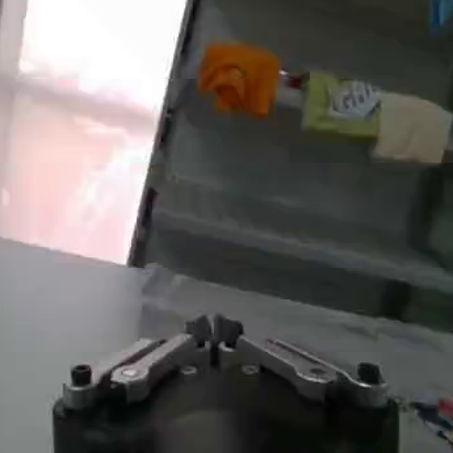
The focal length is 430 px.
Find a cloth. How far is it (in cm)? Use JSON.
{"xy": [240, 68], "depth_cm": 99.6}
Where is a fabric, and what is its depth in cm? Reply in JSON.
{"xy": [415, 124], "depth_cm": 106.1}
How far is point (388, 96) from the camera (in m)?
1.050
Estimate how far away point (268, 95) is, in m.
1.013
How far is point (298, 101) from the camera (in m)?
1.043
